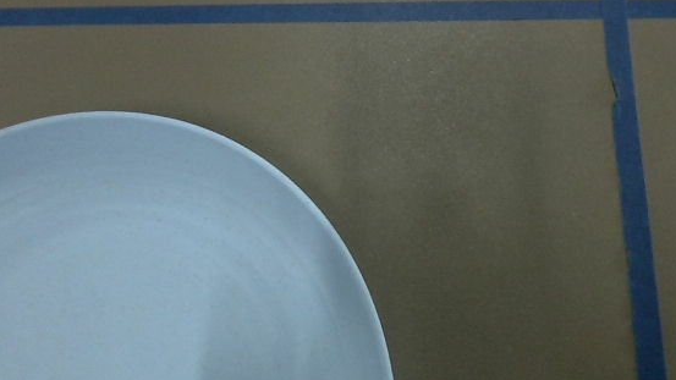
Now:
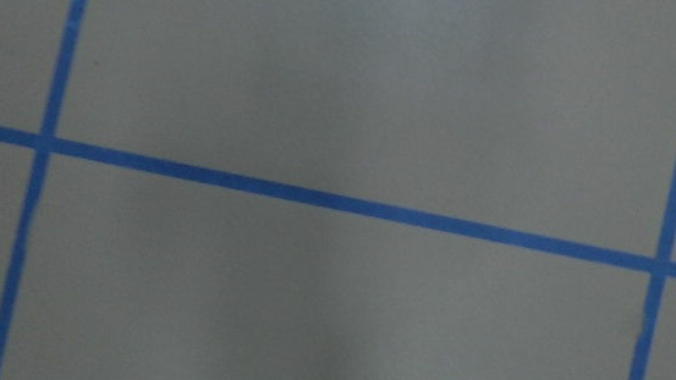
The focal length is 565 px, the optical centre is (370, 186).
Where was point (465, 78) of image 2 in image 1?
out of view
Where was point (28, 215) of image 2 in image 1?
out of view
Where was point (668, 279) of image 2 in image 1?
[629, 19]
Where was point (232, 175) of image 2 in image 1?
[11, 6]
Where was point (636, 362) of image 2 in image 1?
[616, 139]
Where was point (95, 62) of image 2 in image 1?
out of view
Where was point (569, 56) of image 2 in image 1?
out of view
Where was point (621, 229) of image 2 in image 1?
out of view
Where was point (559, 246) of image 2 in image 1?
[457, 7]
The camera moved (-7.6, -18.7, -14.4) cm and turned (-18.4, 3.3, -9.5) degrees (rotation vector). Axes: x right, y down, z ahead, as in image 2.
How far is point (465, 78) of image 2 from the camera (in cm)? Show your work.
Same point in image 1: out of view, so can't triangulate
Depth ≈ 36.0 cm
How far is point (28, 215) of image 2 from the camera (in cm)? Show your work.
Same point in image 1: out of view, so can't triangulate
Depth ≈ 35.9 cm
